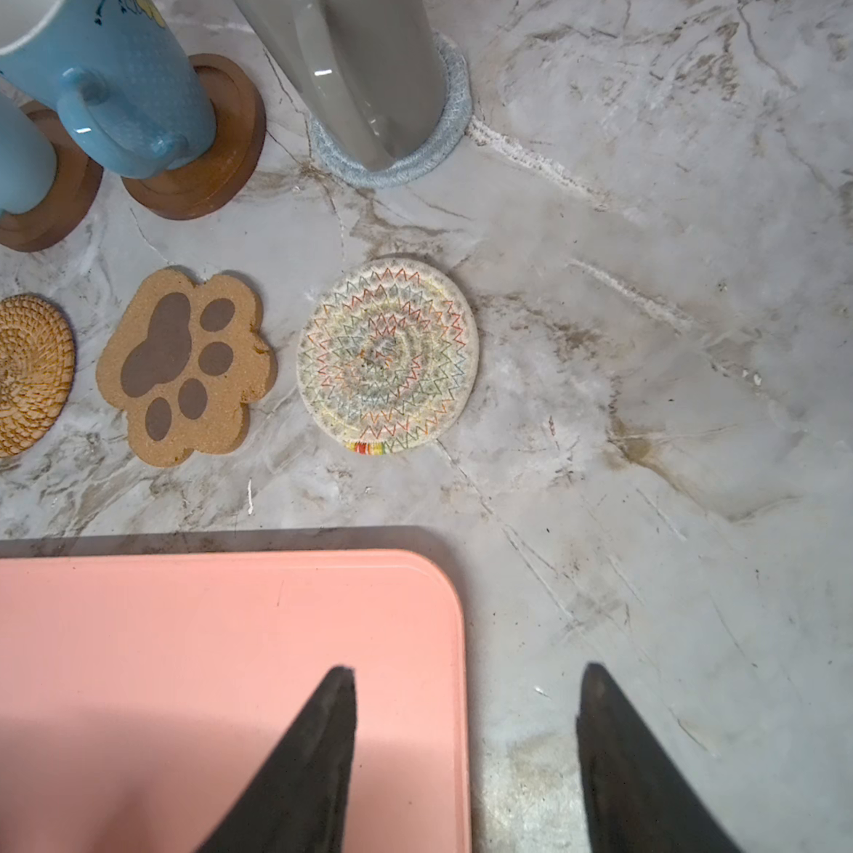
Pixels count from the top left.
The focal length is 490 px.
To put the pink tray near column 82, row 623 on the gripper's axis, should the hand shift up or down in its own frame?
down
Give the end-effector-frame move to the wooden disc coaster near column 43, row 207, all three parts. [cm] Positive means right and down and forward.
[-30.2, -5.5, 30.5]
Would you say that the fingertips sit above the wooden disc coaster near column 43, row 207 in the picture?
no
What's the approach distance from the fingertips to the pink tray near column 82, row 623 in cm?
14.6
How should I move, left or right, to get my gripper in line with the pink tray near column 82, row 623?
left
